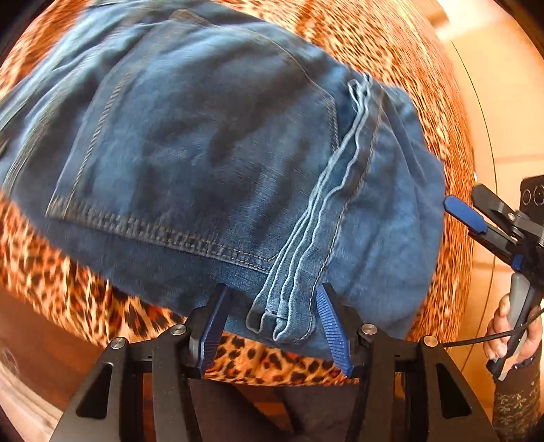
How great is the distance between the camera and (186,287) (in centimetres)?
10.1

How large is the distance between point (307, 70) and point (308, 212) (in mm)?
122

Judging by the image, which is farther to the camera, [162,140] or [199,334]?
[162,140]

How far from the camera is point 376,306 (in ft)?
0.418

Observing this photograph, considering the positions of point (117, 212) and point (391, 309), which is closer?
point (117, 212)

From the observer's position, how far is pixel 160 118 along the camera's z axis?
0.094m

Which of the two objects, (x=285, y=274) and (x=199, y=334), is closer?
(x=199, y=334)

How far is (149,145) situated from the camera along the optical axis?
3.69 inches

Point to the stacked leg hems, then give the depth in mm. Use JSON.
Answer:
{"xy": [288, 308], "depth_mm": 110}

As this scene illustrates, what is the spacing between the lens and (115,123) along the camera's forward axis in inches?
3.49

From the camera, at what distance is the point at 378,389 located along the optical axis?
0.131ft

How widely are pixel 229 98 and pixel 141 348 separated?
134 mm

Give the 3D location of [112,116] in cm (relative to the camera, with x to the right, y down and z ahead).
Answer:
(-9.2, -6.2, 8.8)

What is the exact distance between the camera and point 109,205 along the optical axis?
0.277ft

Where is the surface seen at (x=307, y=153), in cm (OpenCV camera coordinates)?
(2.3, -4.4, 13.4)

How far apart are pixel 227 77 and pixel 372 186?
0.120 m

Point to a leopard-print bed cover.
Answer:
[392,40]

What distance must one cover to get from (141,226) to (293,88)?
13.6 cm

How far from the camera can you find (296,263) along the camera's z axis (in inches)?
4.56
